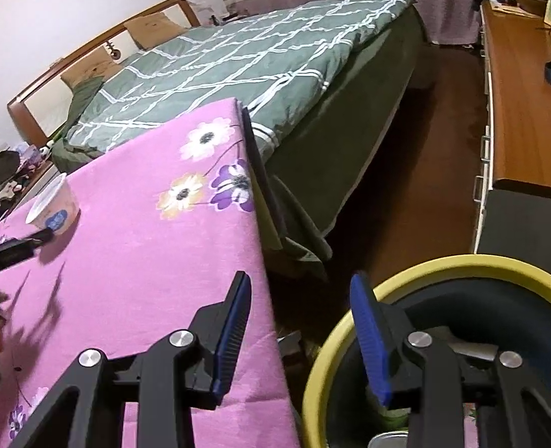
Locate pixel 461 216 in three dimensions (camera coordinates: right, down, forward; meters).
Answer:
(0.741, -0.020, 1.083)

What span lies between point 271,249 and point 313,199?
0.23 m

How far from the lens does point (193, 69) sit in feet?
4.79

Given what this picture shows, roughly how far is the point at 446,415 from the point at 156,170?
0.39m

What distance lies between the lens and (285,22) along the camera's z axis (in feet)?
5.19

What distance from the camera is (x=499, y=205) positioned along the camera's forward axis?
426mm

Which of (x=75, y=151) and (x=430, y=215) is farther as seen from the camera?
(x=75, y=151)

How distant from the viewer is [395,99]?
119.5cm

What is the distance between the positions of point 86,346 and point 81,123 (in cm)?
190.3

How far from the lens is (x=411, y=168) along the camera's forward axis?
4.390 feet

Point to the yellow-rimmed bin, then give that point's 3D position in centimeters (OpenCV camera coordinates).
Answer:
(318, 384), at (2.8, 11.3, 19.5)

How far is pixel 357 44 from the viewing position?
983mm

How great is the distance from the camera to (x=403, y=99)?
174.3cm

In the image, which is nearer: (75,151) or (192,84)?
(192,84)

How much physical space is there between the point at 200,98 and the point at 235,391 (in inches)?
41.70

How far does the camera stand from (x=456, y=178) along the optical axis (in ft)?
3.98

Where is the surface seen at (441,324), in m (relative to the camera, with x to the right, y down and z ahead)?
(0.143, 0.091, 0.236)

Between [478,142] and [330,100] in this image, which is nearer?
[330,100]
